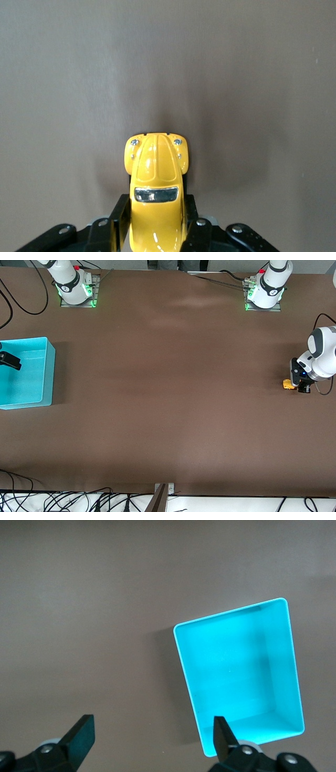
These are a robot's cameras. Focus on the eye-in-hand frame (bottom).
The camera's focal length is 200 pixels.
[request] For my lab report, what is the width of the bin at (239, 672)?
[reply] 26.0 centimetres.
